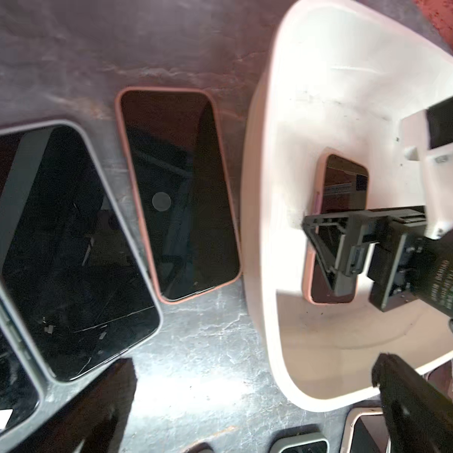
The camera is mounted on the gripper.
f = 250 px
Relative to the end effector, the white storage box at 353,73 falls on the right.
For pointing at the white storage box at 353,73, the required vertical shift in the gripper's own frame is up.
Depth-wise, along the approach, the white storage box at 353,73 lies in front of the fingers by 22.3 centimeters.
